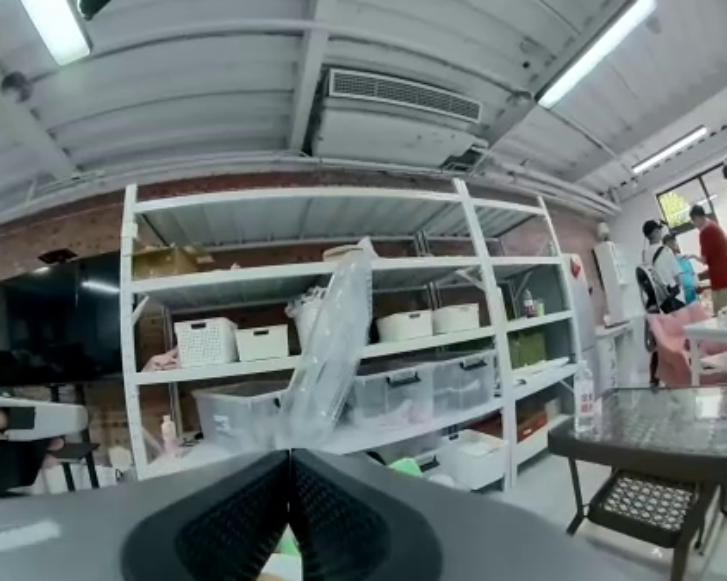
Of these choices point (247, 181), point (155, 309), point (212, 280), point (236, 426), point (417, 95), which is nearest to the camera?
point (236, 426)

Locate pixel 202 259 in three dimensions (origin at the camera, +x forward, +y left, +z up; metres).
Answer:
(1.186, 0.820, 0.183)

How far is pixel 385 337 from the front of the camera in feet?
4.858

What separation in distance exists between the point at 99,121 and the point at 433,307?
114.69 inches

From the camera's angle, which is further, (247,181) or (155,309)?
(247,181)

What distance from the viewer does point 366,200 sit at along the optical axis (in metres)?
1.518

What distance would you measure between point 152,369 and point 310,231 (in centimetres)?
129.4

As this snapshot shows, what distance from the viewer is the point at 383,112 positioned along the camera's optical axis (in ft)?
5.821

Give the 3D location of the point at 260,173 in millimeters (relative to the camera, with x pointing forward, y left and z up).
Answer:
(1931, 776, 969)

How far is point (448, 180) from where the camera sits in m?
2.570

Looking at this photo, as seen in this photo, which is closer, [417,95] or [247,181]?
[417,95]

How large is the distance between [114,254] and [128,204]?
286 millimetres

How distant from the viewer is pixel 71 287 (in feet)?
2.722

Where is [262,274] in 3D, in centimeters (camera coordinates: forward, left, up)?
(108.8, 43.6, 7.5)

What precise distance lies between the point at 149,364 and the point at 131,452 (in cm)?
86.2

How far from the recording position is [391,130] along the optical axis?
6.179 ft

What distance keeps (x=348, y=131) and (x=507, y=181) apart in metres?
1.793

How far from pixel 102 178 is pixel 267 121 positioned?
138.2 centimetres

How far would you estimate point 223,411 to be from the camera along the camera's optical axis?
2.964 ft

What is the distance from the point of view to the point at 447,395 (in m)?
1.291

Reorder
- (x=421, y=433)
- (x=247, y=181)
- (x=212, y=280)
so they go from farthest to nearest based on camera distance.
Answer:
(x=247, y=181) > (x=421, y=433) > (x=212, y=280)

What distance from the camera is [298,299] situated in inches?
50.61

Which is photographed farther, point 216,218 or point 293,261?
point 293,261
